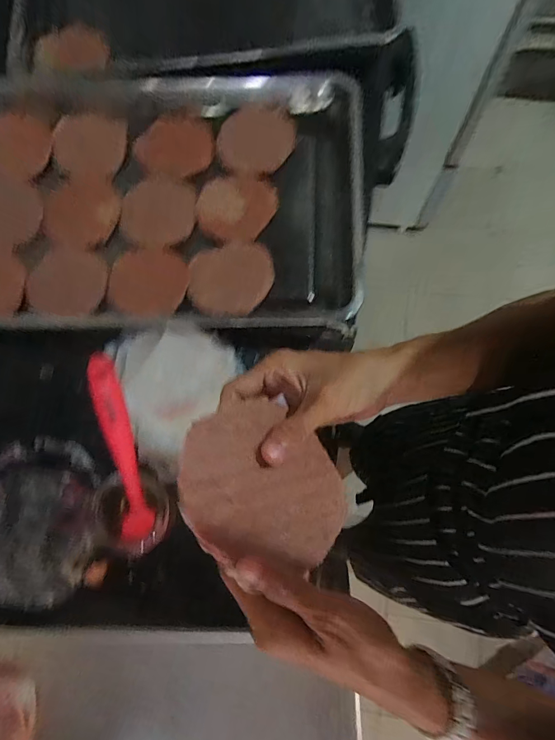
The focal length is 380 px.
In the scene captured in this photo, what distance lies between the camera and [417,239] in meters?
1.781

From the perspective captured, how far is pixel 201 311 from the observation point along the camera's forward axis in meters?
0.504

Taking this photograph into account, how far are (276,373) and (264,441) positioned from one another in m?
0.051

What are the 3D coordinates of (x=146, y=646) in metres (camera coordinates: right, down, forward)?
(-0.145, 0.307, 0.349)

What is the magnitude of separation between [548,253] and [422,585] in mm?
1859

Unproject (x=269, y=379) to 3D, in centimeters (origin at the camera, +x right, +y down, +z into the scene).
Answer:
(-0.7, 1.2, 26.5)

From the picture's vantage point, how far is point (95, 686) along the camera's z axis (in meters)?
0.340

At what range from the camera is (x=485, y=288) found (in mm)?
1931

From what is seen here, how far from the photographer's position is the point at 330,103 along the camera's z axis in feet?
2.098

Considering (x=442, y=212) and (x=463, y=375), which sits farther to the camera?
(x=442, y=212)

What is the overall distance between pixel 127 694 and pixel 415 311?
193.2 cm

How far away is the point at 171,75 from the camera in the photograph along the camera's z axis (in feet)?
2.048

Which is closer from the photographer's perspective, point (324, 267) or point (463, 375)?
point (463, 375)

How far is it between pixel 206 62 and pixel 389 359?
1.849 ft

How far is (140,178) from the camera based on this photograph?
0.592 meters

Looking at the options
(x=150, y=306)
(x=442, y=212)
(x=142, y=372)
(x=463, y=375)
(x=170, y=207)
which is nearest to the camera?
(x=463, y=375)

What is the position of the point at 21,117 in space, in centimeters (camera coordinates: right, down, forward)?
(-39.0, -36.0, 63.7)

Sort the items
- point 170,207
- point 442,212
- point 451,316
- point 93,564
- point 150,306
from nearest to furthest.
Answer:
point 93,564 < point 150,306 < point 170,207 < point 442,212 < point 451,316

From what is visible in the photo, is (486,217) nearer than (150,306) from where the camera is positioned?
No

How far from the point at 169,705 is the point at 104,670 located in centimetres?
8.5

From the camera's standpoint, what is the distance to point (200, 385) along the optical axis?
1.599 feet

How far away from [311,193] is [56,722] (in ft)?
2.461

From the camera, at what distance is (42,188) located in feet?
1.925
